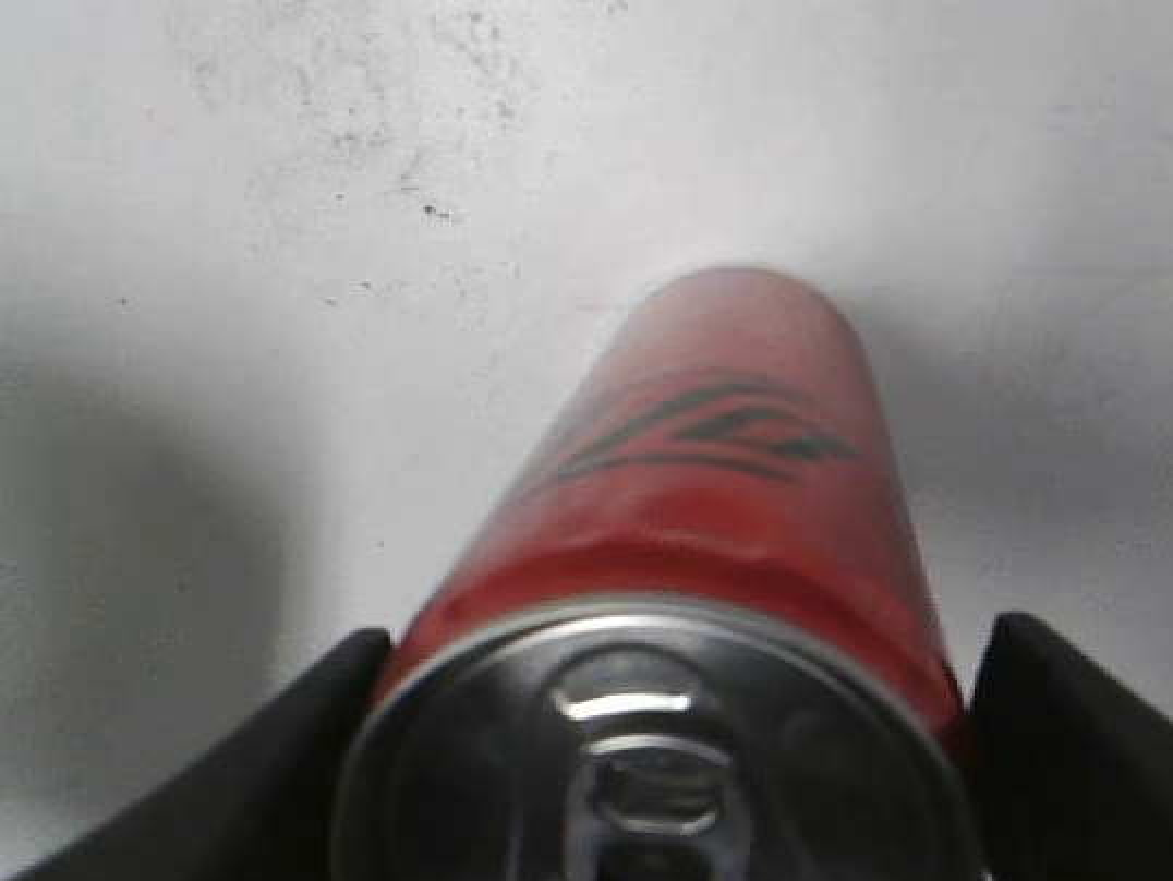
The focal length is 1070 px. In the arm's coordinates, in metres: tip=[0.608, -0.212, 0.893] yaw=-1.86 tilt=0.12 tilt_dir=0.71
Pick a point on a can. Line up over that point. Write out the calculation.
Can: at (650, 801)
Going straight down, the gripper lands at: (692, 708)
Offset right in the picture: about -0.001 m
Offset up in the picture: about 0.012 m (measured parallel to the ground, though from here the point appears below the landing spot)
Picture right, in the arm's axes = (cos(yaw), sin(yaw)) = (cos(-1.86), sin(-1.86)) = (-0.285, -0.958)
Picture up, in the arm's axes = (-sin(yaw), cos(yaw)) = (0.958, -0.285)
Move = offset right * picture right + offset up * picture up = -0.001 * (-0.285, -0.958) + 0.012 * (0.958, -0.285) = (0.012, -0.002) m
Goal = tip + move = (0.608, -0.212) + (0.012, -0.002) = (0.620, -0.214) m
Length of the move = sqrt(0.012^2 + (-0.002)^2) = 0.012 m
Lined up already (within 0.02 m)? 0.012 < 0.02, so yes
